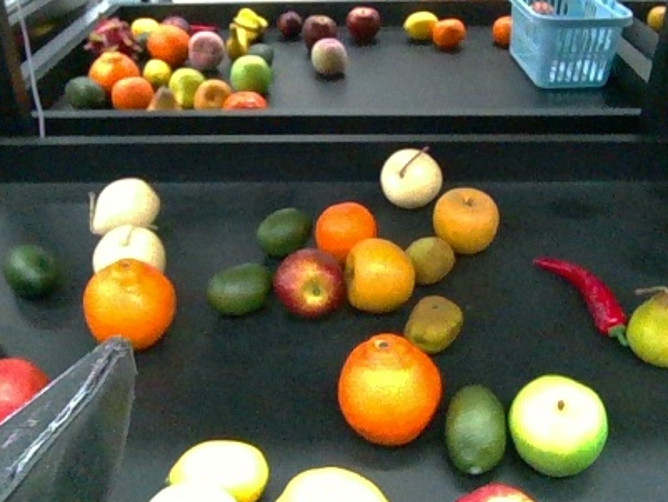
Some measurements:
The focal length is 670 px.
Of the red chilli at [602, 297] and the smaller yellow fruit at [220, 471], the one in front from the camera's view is the smaller yellow fruit.
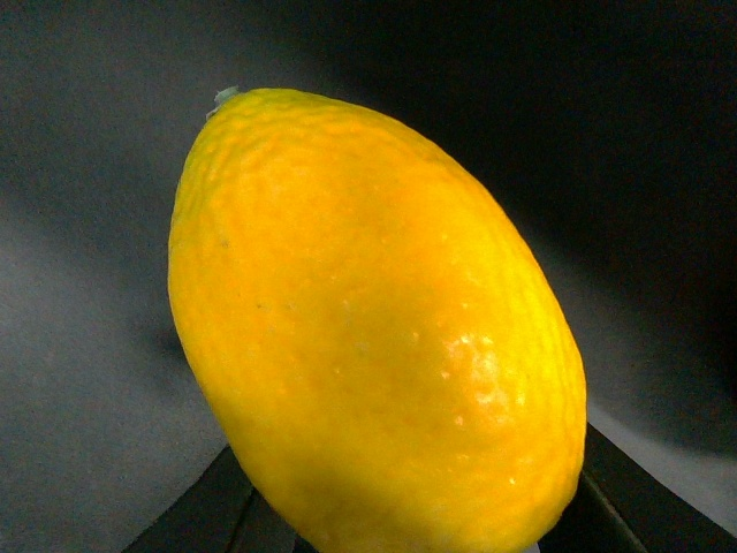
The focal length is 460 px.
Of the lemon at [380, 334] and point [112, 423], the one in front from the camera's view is the lemon at [380, 334].
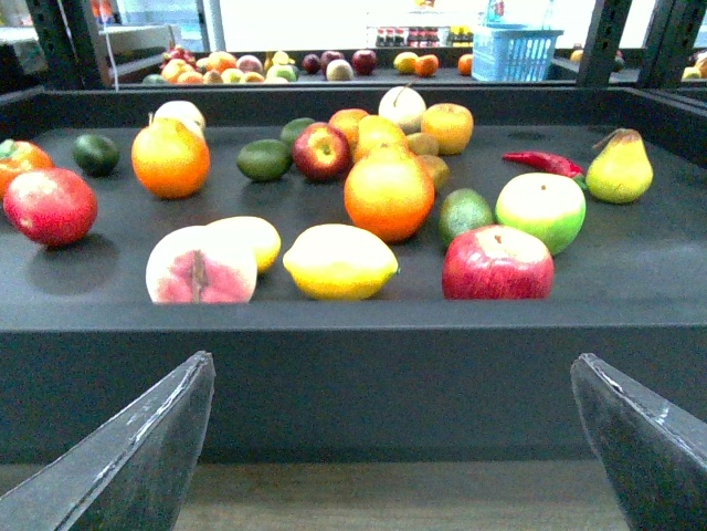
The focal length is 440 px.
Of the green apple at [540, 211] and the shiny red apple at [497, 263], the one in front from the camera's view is the shiny red apple.
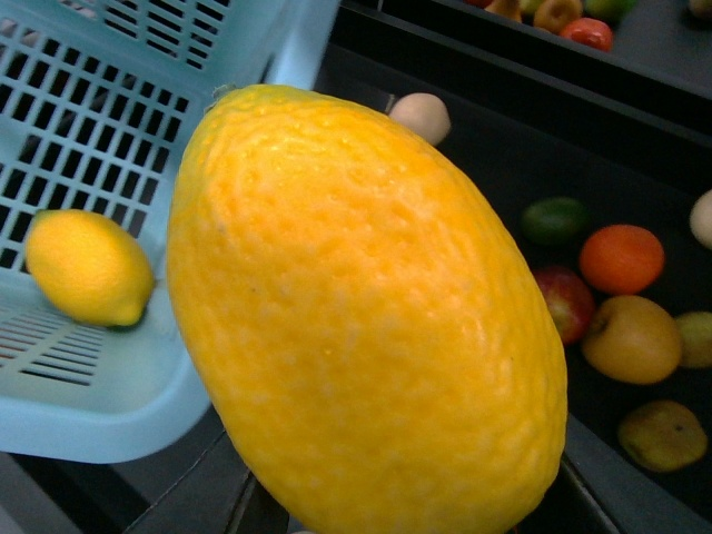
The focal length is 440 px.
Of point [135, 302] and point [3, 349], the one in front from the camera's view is point [3, 349].
